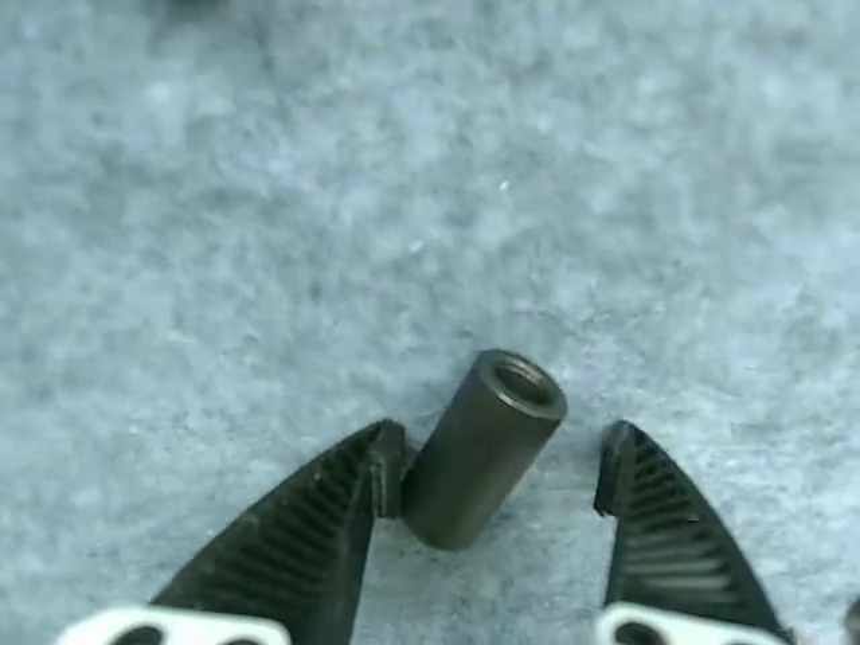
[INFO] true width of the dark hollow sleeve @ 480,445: 0.017 m
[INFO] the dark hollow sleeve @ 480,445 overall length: 0.038 m
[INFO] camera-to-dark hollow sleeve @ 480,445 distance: 0.099 m
